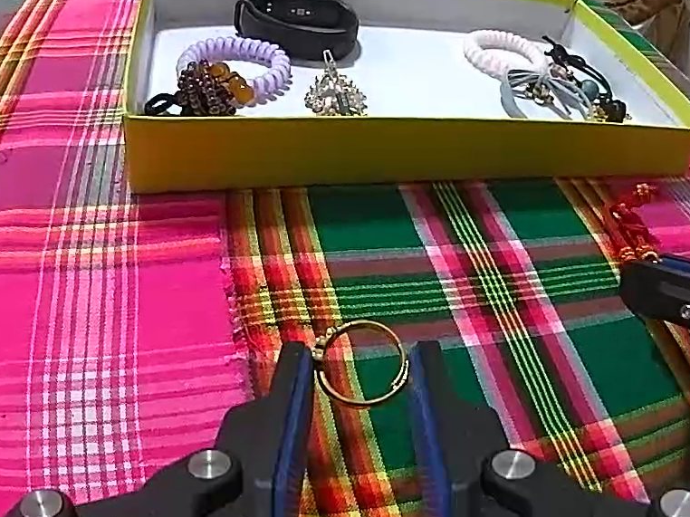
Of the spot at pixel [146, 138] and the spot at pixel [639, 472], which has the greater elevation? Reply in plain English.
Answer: The one that's higher is the spot at pixel [146, 138].
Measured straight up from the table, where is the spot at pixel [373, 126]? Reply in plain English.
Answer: Relative to the table, the height of the spot at pixel [373, 126] is 3 centimeters.
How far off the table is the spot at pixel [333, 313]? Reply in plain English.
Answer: Relative to the table, the height of the spot at pixel [333, 313] is 0 centimeters.
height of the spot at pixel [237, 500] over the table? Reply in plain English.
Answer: Relative to the table, the height of the spot at pixel [237, 500] is 6 centimeters.
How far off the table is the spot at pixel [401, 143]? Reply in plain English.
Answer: Measured up from the table, the spot at pixel [401, 143] is at 2 centimeters.
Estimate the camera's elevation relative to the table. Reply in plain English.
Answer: The lens's height over the table is 14 centimeters.
